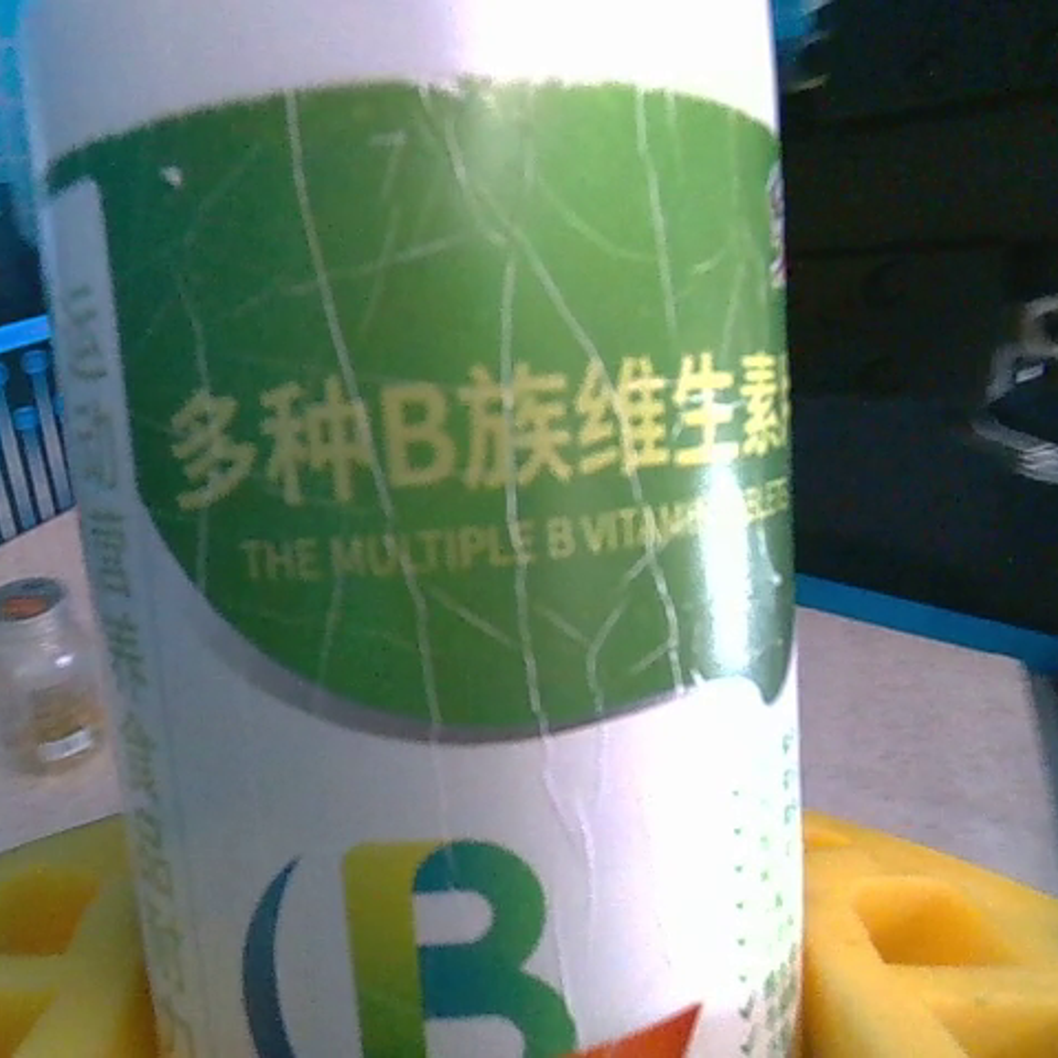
Input: What's the shiny green label located at x=457, y=362's width? Tell me briefly.
Output: About 3.8 cm.
Input: If I'm looking through this camera, how far away is the shiny green label located at x=457, y=362? Tell me briefly.
Output: Around 4.2 cm.
Input: The white container located at x=417, y=274 is how far from the camera? Tell me briefly.
Output: Maybe 4.1 cm.
